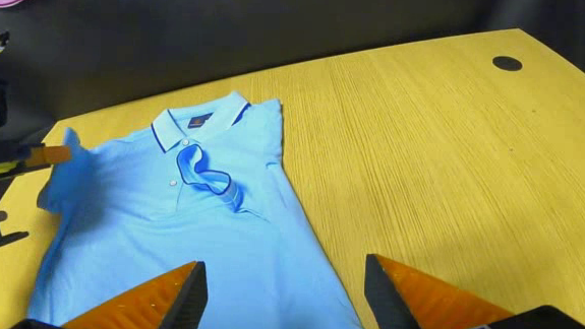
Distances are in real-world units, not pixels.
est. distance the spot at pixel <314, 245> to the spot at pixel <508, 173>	241 mm
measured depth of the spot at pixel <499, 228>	278 mm
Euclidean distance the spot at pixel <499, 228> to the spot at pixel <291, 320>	224 mm
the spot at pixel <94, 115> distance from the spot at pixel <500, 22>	944 mm
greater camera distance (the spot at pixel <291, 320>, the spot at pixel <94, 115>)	The spot at pixel <94, 115>
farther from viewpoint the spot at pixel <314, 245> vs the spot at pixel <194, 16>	The spot at pixel <194, 16>
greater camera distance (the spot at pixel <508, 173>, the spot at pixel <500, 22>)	The spot at pixel <500, 22>
